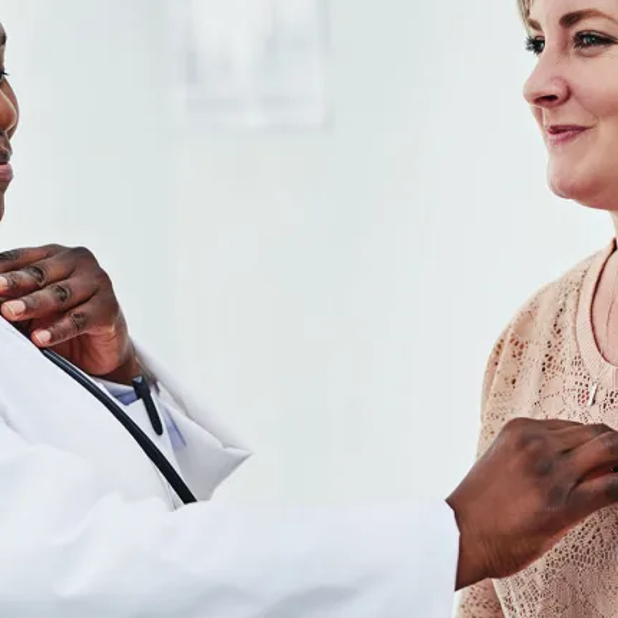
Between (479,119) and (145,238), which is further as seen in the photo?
(145,238)

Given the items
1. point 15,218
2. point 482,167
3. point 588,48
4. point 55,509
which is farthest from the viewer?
point 15,218

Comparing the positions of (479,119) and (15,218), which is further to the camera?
(15,218)

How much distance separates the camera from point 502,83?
2645mm

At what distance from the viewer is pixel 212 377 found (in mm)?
3380

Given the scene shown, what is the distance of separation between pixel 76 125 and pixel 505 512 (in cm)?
234

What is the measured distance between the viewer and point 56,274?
1494 millimetres

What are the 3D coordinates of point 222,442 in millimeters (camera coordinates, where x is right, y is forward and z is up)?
(-92, 1609, -143)

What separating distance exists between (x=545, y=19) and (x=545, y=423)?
0.41m

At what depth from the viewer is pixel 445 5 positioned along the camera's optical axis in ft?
9.05

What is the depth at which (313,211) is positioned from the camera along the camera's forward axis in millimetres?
3114

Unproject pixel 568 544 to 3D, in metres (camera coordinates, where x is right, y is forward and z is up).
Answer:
(0.23, 1.35, -0.21)

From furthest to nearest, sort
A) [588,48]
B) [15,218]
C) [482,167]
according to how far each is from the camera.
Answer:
[15,218], [482,167], [588,48]

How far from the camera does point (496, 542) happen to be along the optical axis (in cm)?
114

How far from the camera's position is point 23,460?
1.10m

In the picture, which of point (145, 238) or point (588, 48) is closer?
point (588, 48)

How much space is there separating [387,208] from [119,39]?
81cm

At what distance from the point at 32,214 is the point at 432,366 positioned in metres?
0.99

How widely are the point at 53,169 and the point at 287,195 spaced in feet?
1.76

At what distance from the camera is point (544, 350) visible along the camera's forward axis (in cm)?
148

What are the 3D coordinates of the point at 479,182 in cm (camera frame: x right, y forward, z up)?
(30, 271, 22)

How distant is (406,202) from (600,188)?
1.54 m

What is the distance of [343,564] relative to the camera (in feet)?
3.66
